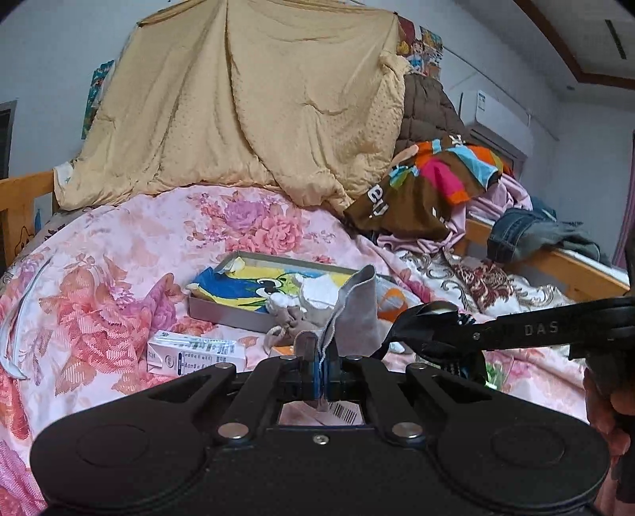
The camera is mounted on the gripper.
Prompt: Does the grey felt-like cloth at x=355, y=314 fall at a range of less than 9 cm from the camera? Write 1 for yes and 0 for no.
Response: 0

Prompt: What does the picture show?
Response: A black gripper holds a grey cloth over a messy bed with a shallow box, a small white carton, and piles of clothes and blankets.

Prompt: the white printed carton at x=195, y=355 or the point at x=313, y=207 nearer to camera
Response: white printed carton at x=195, y=355

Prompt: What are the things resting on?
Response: A bed with a floral sheet

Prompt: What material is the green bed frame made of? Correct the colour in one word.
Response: Brown

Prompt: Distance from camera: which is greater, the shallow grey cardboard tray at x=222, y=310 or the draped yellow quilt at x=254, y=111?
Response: draped yellow quilt

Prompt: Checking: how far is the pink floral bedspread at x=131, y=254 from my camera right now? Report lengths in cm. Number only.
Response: 45.1

